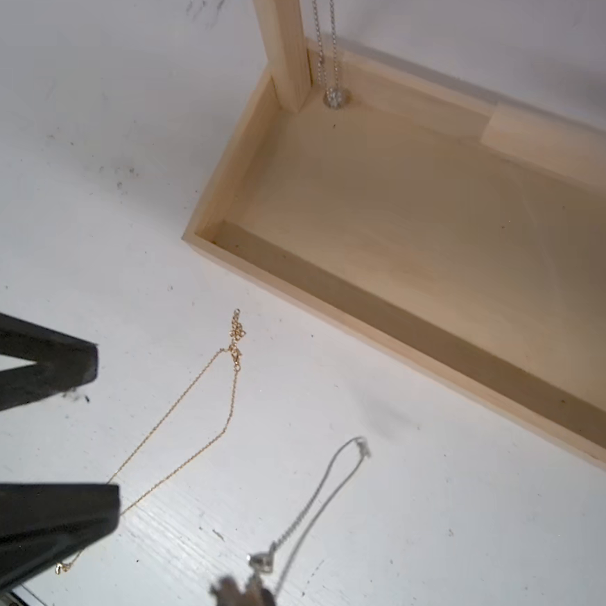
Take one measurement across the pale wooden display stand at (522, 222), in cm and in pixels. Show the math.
Real size: about 14.4 cm
Edge pixels: (445, 382), (571, 123)
Size in the image = sqrt((571 - 445)^2 + (382 - 123)^2) = 288 px
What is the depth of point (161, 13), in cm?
38.3
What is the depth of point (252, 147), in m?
0.337
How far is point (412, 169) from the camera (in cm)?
32.2
